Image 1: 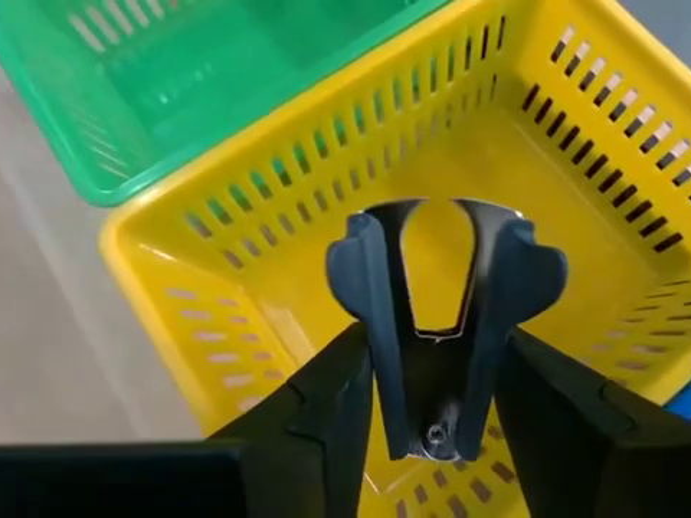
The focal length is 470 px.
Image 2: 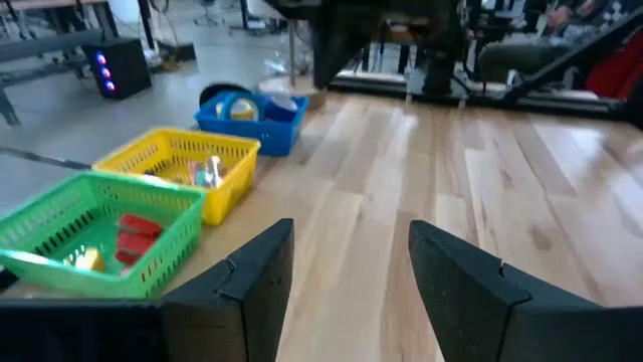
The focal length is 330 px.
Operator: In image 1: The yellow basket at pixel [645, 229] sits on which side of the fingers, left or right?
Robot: right
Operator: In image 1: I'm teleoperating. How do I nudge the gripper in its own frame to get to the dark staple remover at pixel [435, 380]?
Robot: left by 0.2 centimeters, down by 0.2 centimeters, back by 1.4 centimeters
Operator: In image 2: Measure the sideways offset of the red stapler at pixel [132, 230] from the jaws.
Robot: left by 19.9 centimeters
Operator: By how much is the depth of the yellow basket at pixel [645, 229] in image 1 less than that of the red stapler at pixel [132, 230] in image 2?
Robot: 15.6 centimeters
